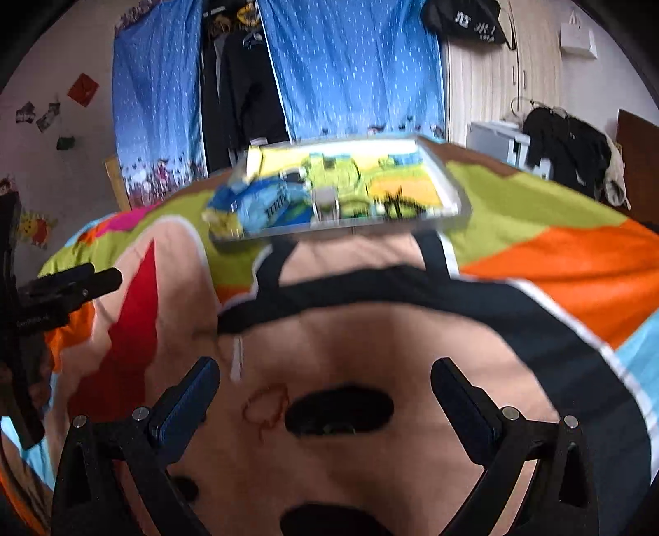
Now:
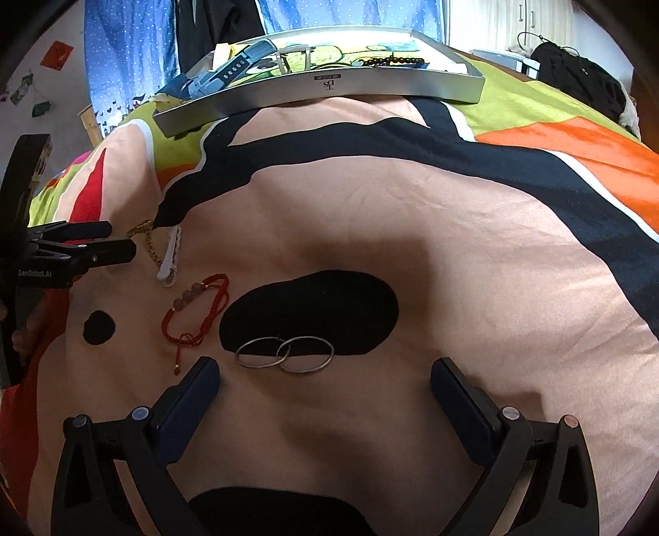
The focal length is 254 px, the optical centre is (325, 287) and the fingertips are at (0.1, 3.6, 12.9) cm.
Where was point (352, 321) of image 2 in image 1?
[365, 414]
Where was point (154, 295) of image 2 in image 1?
[229, 390]
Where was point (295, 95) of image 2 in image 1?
[324, 235]
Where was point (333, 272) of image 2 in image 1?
[354, 385]
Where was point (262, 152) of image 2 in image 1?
[303, 293]
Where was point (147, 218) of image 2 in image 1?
[208, 324]
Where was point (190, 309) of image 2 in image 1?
[260, 404]
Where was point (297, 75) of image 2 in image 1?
[329, 229]
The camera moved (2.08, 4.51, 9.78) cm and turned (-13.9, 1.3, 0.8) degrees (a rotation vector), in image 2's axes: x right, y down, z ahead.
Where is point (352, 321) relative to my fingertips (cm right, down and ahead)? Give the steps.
In image 1: (365, 414)
Lens distortion: too large to triangulate
Depth by eye ≈ 13.0 cm
Right of the camera = (x - centre x) * depth / focal length = (352 - 325) * 13.0 / 254 = 1.4 cm
Down from the camera = (y - centre y) * depth / focal length = (321 - 287) * 13.0 / 254 = 1.7 cm
Offset = (right, down, depth) - fingertips = (1.4, 1.7, 13.0) - (0.1, 3.6, 12.9) = (1.3, -1.9, 0.1) cm
Between the fingers? maybe
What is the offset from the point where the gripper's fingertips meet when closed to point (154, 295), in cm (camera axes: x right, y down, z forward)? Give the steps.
In image 1: (229, 390)
Lens distortion: too large to triangulate
Depth by eye ≈ 16.1 cm
Right of the camera ≈ -13.0 cm
Down from the camera ≈ 0.6 cm
Offset = (right, down, depth) - fingertips = (-13.0, 0.6, 16.1) - (0.1, 3.6, 12.9) = (-13.1, -3.0, 3.2) cm
Between the fingers? no
